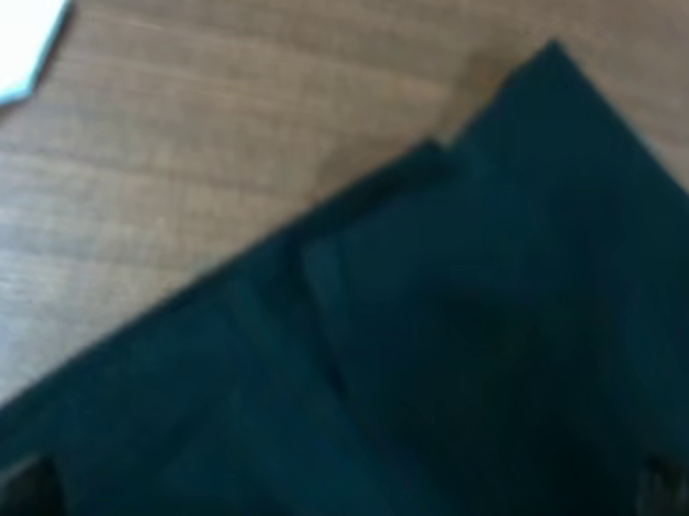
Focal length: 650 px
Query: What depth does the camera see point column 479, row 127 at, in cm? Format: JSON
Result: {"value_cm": 21.4}
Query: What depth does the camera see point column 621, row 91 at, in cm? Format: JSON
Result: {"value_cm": 23.1}
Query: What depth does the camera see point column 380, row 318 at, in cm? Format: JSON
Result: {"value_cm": 19.6}
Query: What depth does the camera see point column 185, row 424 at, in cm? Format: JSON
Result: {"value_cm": 17.4}
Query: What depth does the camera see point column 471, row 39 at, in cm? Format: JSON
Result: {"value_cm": 22.0}
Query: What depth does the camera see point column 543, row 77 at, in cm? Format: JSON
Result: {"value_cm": 22.4}
